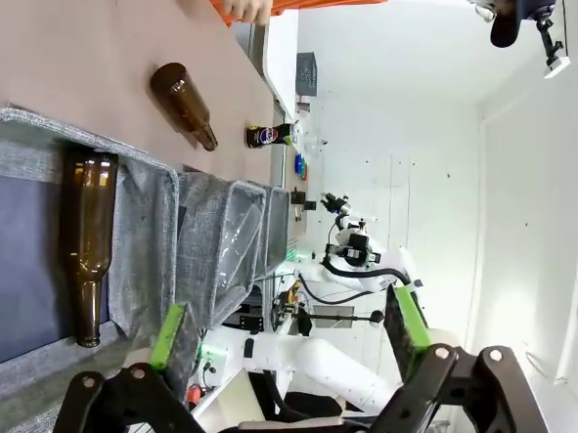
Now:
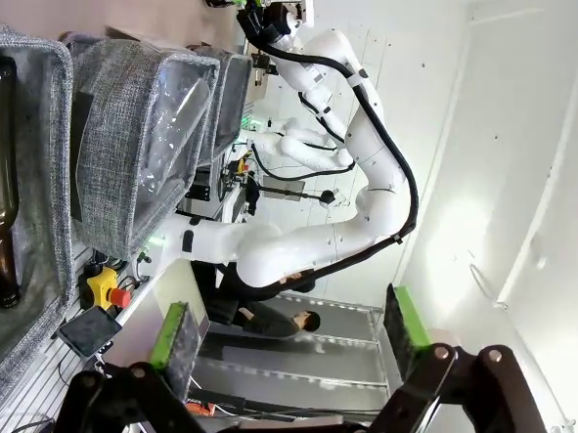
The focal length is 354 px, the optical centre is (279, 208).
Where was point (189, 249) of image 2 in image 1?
[250, 355]
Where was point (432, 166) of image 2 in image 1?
[476, 269]
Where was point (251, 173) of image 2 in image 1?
[302, 304]
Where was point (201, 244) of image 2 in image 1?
[261, 351]
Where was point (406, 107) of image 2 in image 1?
[440, 219]
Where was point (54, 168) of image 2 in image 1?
[165, 249]
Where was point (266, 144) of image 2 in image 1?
[312, 272]
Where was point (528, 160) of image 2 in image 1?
[559, 235]
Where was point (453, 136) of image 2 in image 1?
[488, 236]
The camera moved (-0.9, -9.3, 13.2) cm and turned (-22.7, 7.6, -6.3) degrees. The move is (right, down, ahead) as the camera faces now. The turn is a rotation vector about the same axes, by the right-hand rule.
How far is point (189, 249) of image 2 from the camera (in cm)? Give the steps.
Match in image 1: (250, 355)
Lens distortion: too large to triangulate
Depth ≈ 87.4 cm
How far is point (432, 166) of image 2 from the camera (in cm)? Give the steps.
Match in image 1: (476, 269)
Lens distortion: too large to triangulate
Depth ≈ 366.9 cm
